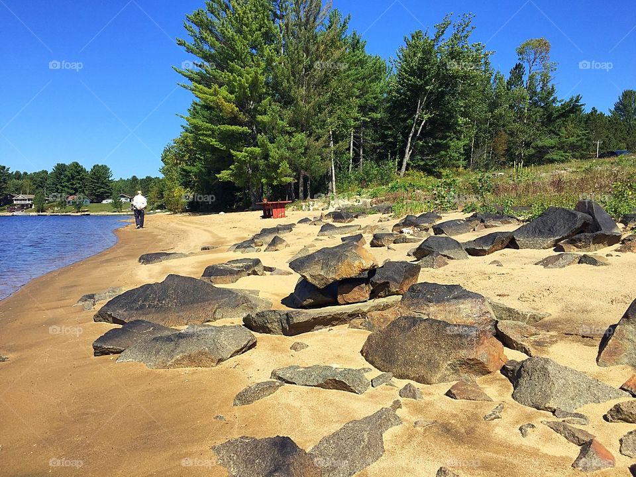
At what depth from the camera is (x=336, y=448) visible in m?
2.62

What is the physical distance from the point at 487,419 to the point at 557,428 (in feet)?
1.38

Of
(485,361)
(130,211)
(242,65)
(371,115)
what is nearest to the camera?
(485,361)

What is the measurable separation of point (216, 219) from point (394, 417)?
78.0ft

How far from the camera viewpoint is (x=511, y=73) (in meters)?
47.3

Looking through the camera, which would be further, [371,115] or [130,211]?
[130,211]

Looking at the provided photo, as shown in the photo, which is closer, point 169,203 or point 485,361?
point 485,361

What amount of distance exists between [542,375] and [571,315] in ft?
5.37

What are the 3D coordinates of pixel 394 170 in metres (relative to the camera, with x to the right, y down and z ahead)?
(5.42, -4.81, 29.47)

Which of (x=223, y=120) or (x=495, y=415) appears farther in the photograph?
(x=223, y=120)

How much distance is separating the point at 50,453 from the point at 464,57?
104 feet

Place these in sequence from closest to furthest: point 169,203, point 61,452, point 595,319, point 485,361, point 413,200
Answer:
point 61,452, point 485,361, point 595,319, point 413,200, point 169,203

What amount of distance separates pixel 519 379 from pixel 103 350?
414cm

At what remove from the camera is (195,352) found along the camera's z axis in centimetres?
416

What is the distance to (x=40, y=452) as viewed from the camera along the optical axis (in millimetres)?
2865

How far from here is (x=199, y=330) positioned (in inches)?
177

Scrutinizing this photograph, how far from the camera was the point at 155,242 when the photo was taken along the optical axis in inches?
672

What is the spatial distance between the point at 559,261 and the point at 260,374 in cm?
464

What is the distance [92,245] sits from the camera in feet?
62.0

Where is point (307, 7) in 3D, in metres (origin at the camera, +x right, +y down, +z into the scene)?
(-0.70, -14.72, 26.55)

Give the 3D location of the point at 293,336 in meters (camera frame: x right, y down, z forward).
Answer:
(-0.29, 1.14, 4.84)

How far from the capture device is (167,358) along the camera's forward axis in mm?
4176

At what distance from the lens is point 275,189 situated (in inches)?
1268
